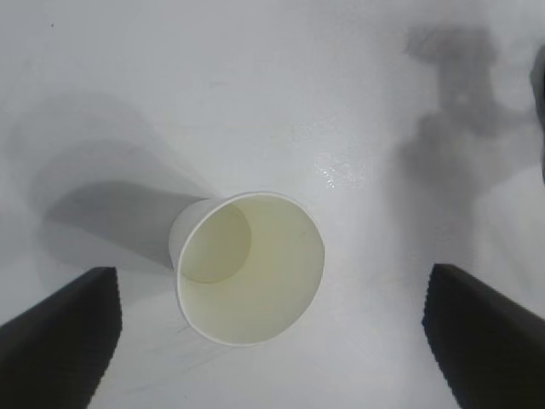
depth reading for the point at (336, 390) (m):
0.305
nearer item, the point at (266, 72) vs the point at (532, 25):
point at (266, 72)
Euclidean the point at (266, 72)–the point at (194, 241) (m):
0.110
the point at (194, 241) depth from viewpoint (m):
0.256
distance from the point at (336, 390) to the point at (532, 25) (m):
0.323
farther one between the point at (169, 47) and the point at (370, 105):
point at (370, 105)
depth of the point at (142, 112) (m):
0.239
